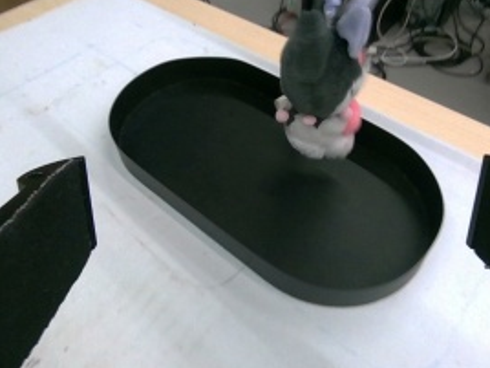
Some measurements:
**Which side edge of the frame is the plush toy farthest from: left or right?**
left

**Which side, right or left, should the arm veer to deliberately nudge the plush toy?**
right

